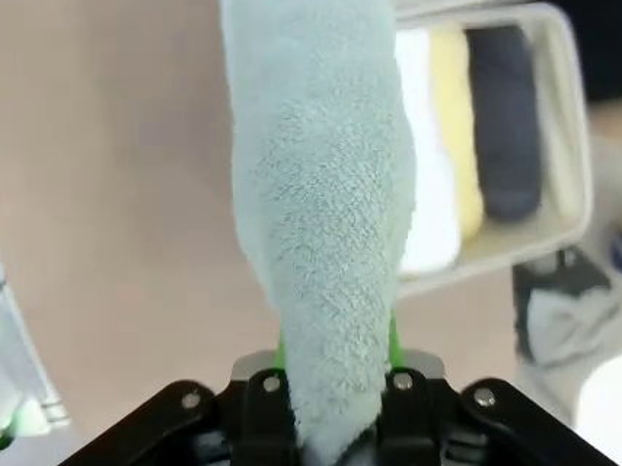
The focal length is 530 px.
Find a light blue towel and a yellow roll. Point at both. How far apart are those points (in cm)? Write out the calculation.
Light blue towel: at (321, 136), depth ≈ 12.4 cm
Yellow roll: at (458, 66), depth ≈ 48.8 cm
Gap across the image ≈ 16.0 cm
Depth gap = 48.8 − 12.4 = 36.4 cm
Distance = √(gap across the image² + depth gap²) = √(16.0² + 36.4²) = 39.8 cm
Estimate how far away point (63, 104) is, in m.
0.500
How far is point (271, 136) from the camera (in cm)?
12.6
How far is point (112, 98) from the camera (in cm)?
50.9
